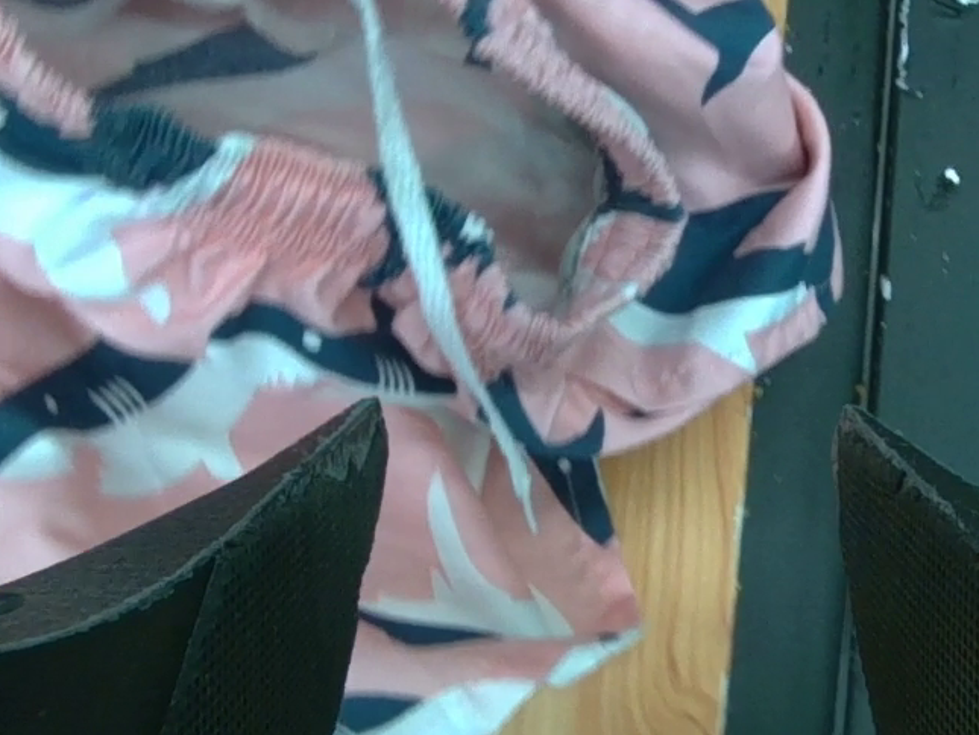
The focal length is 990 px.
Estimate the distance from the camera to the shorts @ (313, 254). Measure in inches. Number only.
7.7

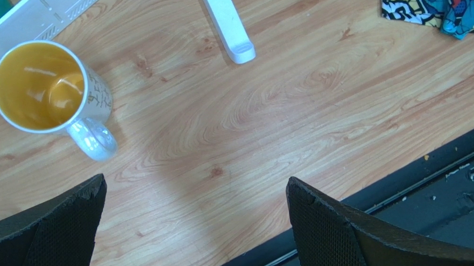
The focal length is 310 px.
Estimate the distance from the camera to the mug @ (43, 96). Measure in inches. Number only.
14.7

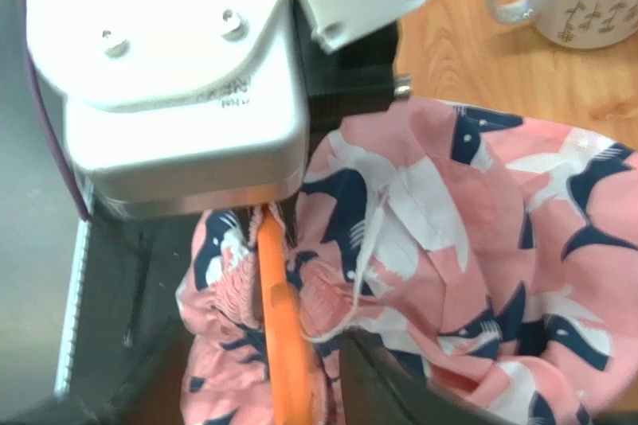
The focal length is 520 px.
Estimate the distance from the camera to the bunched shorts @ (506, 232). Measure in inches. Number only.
12.6

